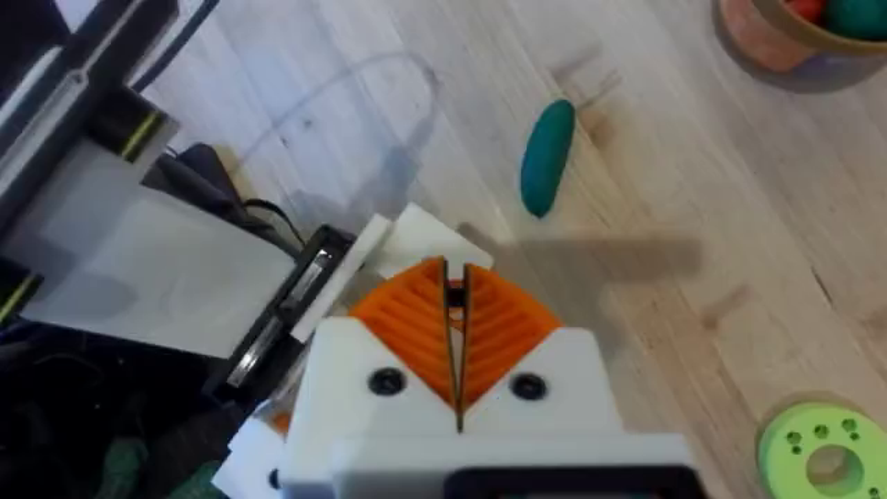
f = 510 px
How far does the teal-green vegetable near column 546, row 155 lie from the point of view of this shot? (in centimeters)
Approximately 38.3 centimeters.

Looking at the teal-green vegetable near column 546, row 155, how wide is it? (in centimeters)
My estimate is 3.2 centimeters.

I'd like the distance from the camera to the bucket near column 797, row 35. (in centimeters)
Roughly 31.1 centimeters.

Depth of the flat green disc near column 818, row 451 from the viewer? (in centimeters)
That's 37.8 centimeters.

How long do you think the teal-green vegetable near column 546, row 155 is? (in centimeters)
I'd put the teal-green vegetable near column 546, row 155 at 8.9 centimeters.

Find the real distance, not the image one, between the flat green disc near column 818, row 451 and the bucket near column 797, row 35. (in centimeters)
It comes to 29.9 centimeters.

